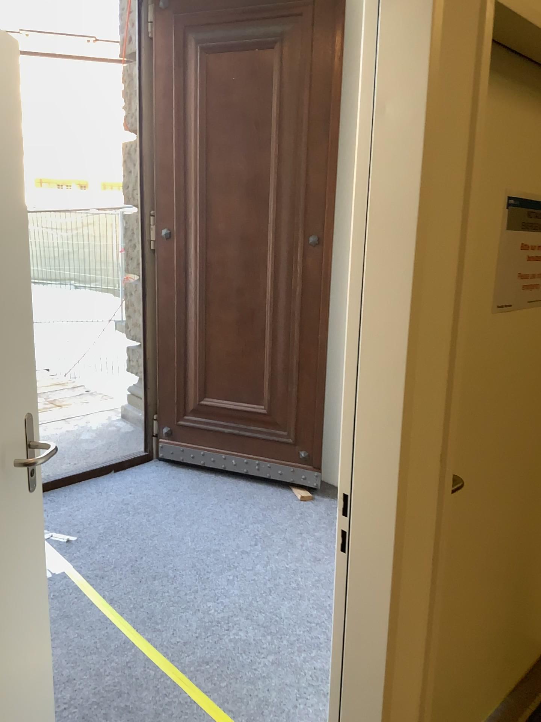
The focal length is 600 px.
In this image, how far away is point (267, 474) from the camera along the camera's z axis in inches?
146

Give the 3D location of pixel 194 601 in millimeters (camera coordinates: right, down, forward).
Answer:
(-320, 1057, 2561)

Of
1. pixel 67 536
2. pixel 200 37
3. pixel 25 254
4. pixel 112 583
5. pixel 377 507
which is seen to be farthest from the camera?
pixel 200 37

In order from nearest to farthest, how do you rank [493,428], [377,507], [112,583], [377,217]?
[377,217] → [377,507] → [493,428] → [112,583]

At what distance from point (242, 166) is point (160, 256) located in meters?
0.79

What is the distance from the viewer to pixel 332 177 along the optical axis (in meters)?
3.23

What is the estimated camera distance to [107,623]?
2.42 m

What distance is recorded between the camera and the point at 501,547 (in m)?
1.85

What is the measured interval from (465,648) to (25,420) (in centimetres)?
143

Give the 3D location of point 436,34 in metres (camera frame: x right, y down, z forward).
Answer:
(0.27, -0.52, 0.98)

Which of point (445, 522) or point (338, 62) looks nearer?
point (445, 522)

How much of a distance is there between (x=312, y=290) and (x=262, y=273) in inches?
12.6

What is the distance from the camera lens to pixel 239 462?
12.4 ft

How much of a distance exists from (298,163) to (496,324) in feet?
6.69

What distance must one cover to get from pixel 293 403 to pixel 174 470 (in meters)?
0.97

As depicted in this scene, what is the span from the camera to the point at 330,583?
256 cm

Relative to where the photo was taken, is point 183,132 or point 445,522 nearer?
point 445,522

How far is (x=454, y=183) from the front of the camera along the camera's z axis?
1.10m

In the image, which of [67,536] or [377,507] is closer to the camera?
[377,507]

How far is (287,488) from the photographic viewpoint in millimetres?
3682

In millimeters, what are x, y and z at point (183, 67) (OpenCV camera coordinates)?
(-496, -1639, 3445)

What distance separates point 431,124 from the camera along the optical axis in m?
1.02

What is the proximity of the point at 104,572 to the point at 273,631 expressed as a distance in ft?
2.81
